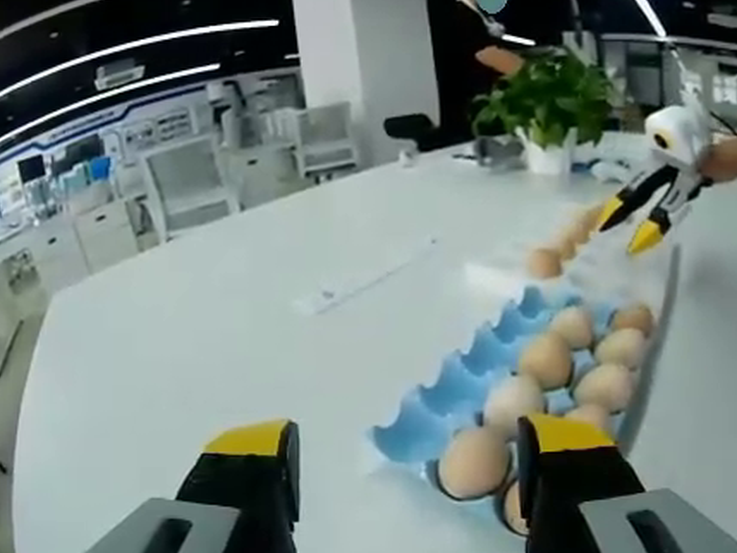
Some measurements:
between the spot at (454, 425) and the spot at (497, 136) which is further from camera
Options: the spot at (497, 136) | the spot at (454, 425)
the spot at (497, 136)
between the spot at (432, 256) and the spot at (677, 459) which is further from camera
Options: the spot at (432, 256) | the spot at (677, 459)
the spot at (432, 256)
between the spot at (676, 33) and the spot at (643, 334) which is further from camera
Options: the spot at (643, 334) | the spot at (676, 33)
the spot at (676, 33)
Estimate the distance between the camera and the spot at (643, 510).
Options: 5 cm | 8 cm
5 cm
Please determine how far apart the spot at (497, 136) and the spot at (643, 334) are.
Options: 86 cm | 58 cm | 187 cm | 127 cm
86 cm
